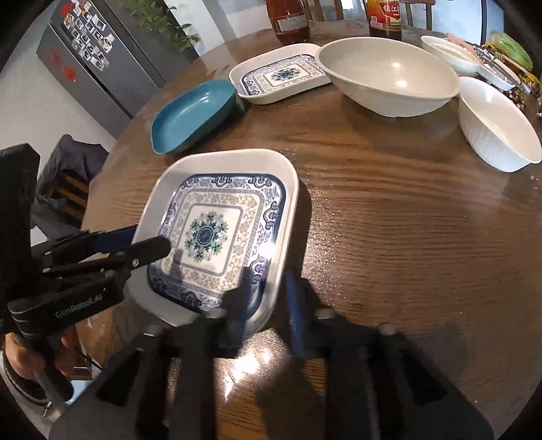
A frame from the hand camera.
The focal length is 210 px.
From the viewpoint of this photo, the spot at pixel (x=435, y=124) is 15cm away.
The spot at pixel (x=258, y=299) has a depth from the camera of 13cm.
The camera's distance to the spot at pixel (x=239, y=384) comes out to 11cm.
The Euclidean distance from the spot at pixel (x=297, y=256) to the spot at pixel (x=215, y=87) measures 27cm.
Of the spot at pixel (x=297, y=256) and the spot at pixel (x=215, y=87), the more distant from the viewpoint is the spot at pixel (x=215, y=87).
From the lens, the spot at pixel (x=154, y=132) is about 24cm away.
The scene depth at the spot at pixel (x=194, y=200) is 18cm.
